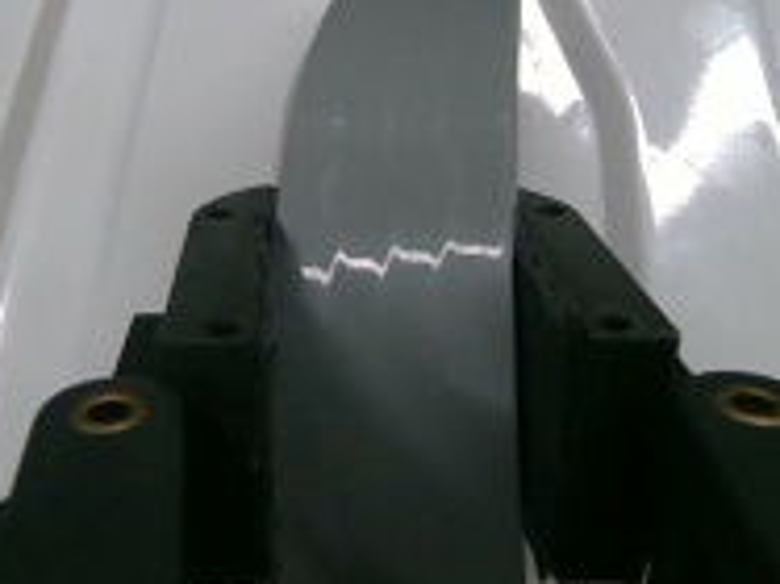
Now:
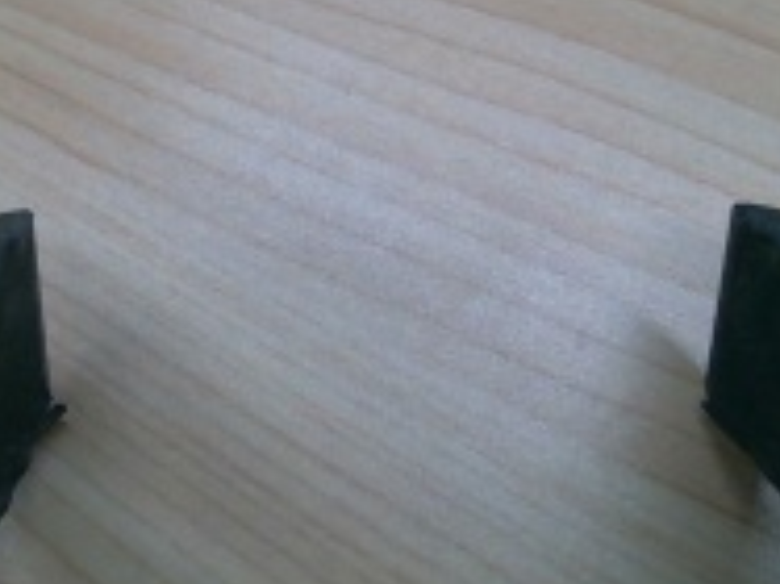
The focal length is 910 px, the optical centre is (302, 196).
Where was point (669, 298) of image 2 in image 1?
out of view
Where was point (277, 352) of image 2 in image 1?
out of view
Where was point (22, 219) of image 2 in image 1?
on the gripper
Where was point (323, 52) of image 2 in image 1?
out of view
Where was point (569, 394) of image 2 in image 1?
out of view
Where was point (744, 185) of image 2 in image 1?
out of view
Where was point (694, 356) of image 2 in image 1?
out of view
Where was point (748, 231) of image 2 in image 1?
on the gripper
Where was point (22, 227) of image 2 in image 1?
on the gripper
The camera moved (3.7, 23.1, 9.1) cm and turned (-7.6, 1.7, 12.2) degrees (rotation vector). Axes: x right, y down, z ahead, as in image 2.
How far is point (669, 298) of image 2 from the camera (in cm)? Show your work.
In image 1: out of view, so can't triangulate
Depth ≈ 11.1 cm
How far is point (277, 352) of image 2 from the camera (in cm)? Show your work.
In image 1: out of view, so can't triangulate
Depth ≈ 10.7 cm
